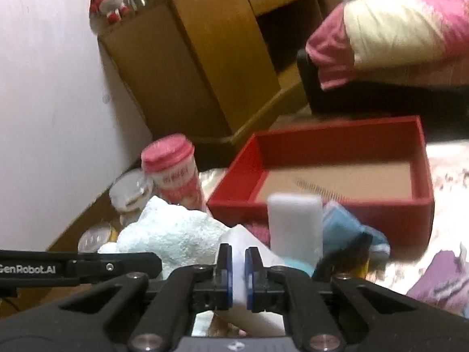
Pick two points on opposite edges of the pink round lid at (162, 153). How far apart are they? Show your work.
True size ≈ 7.7 cm
Opposite edges: (141, 163), (190, 142)
Apparent size = √((190 - 141)² + (163 - 142)²) = 53 px
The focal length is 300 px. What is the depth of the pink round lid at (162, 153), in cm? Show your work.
Distance = focal length · true size / apparent size = 300 · 7.7 / 53 = 43.6 cm
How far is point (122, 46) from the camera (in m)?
0.967
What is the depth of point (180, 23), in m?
0.769
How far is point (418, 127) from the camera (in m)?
0.366
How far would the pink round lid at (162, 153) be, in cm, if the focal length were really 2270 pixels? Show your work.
Distance = focal length · true size / apparent size = 2270 · 7.7 / 53 = 329.8 cm
